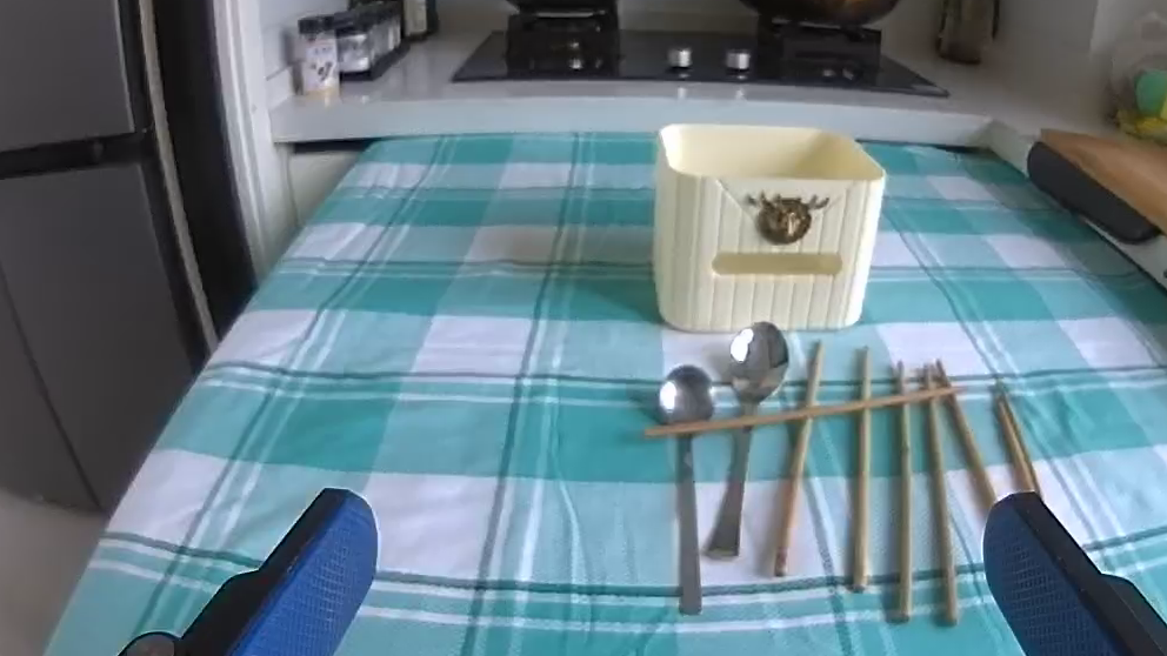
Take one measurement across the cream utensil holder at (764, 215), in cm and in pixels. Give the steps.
Actual size ≈ 16.2 cm
Opposite edges: (656, 226), (874, 233)
Apparent size = sqrt((874 - 656)^2 + (233 - 226)^2) = 218 px
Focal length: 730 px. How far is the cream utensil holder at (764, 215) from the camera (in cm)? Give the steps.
Distance = focal length * actual size / apparent size = 730 * 16.2 / 218 = 54.2 cm
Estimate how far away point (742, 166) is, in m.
0.61
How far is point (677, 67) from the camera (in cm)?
106.5
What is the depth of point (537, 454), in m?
0.42
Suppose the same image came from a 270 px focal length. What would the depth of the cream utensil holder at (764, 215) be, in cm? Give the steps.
Distance = focal length * actual size / apparent size = 270 * 16.2 / 218 = 20.1 cm
